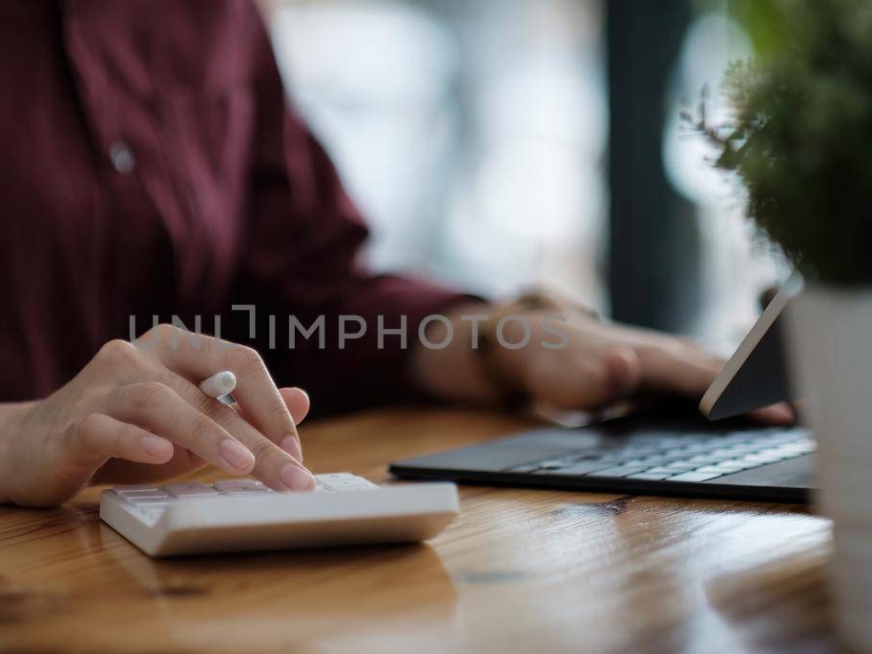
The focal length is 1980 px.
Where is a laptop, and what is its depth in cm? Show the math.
Position in the image: (663, 439)
Opposite edges: (388, 470), (800, 427)
Span in pixels = sqrt((800 - 388)^2 + (470 - 427)^2) = 414 px
Real span: about 22.9 cm
Depth = focal length * real span / span in pixels = 1980 * 22.9 / 414 = 109.5 cm
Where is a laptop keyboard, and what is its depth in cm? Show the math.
Position in the image: (677, 456)
Opposite edges: (506, 468), (815, 444)
Span in pixels = sqrt((815 - 506)^2 + (468 - 444)^2) = 310 px
Real span: about 17.1 cm
Depth = focal length * real span / span in pixels = 1980 * 17.1 / 310 = 109.2 cm
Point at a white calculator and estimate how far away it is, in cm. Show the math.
Position in the image: (276, 516)
Opposite edges: (101, 519), (456, 509)
Span in pixels = sqrt((456 - 101)^2 + (519 - 509)^2) = 355 px
Real span: about 15.4 cm
Depth = focal length * real span / span in pixels = 1980 * 15.4 / 355 = 85.9 cm
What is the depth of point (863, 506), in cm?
72.2
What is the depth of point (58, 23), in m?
1.427
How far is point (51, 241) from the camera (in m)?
1.386
